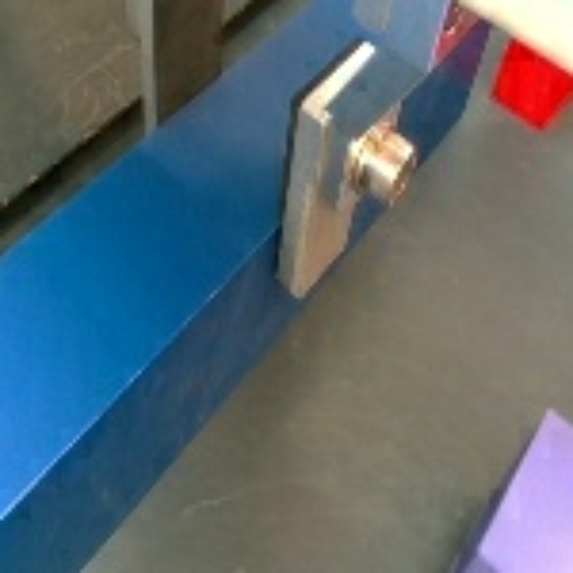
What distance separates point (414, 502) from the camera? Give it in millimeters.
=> 143 mm
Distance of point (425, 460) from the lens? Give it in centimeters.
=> 14.9 cm
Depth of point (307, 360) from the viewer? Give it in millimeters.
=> 159 mm
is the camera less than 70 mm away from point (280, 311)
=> no
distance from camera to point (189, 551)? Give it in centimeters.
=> 12.9 cm
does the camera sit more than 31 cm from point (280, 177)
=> no
